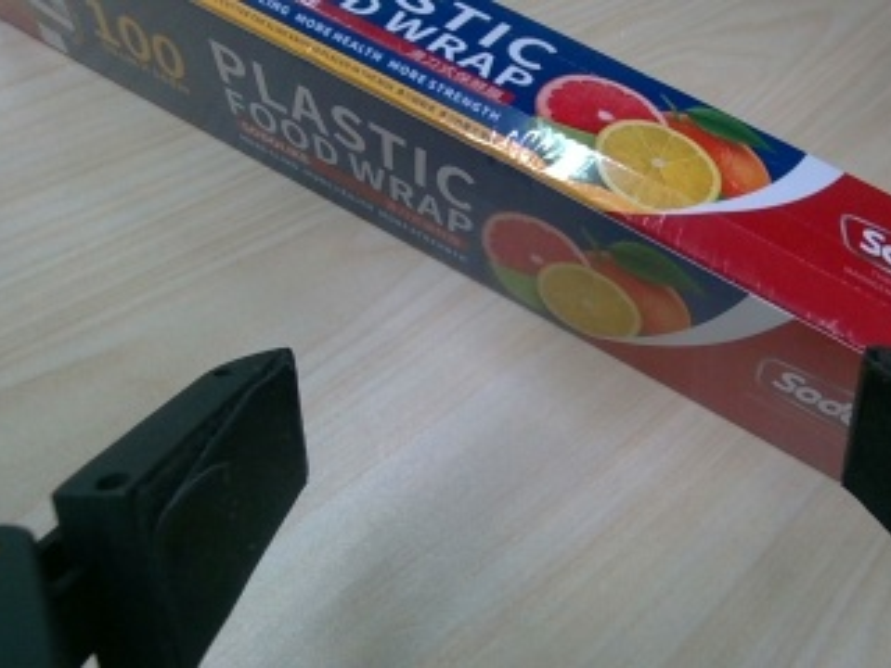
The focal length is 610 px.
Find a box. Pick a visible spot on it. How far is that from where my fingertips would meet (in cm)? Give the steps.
Where the fingertips would meet: pixel (567, 374), depth ≈ 11.4 cm
Box: pixel (669, 232), depth ≈ 13.8 cm
Forward = object depth − fingertip depth = 13.8 − 11.4 = 2.4 cm
Right of the fingertips ≈ 2.6 cm
Down from the fingertips ≈ -3.1 cm
Distance = √(forward² + right² + down²) = √(2.4² + 2.6² + (-3.1)²) = 4.7 cm
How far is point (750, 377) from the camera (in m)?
0.157
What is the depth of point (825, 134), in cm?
24.4
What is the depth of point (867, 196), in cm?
15.4
